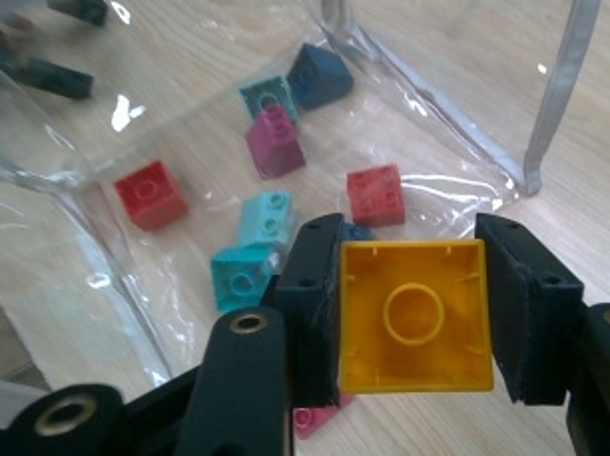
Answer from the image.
Input: Straight-line distance, the orange block at (415, 321) to the blue brick at (321, 82) (mm)? Number only.
Output: 234
Input: How wide must the gripper open to fit around the blue brick at (321, 82) (mm)? Number only.
Output: 40
Input: Could you figure out which of the orange block and the blue brick at (321, 82) is farther away?
Output: blue brick
